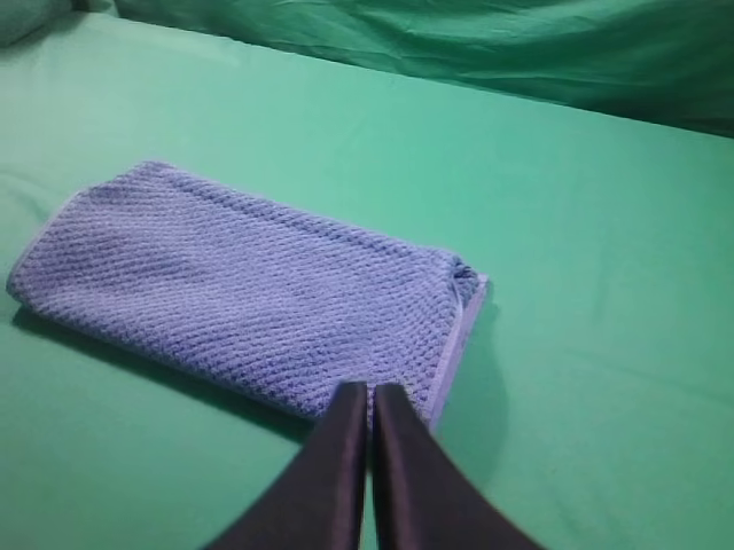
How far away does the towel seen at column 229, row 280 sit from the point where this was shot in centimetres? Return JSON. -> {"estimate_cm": 50.9}
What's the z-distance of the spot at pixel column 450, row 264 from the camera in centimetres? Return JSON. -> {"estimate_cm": 47.7}
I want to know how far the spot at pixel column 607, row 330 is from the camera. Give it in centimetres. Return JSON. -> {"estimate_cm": 47.5}
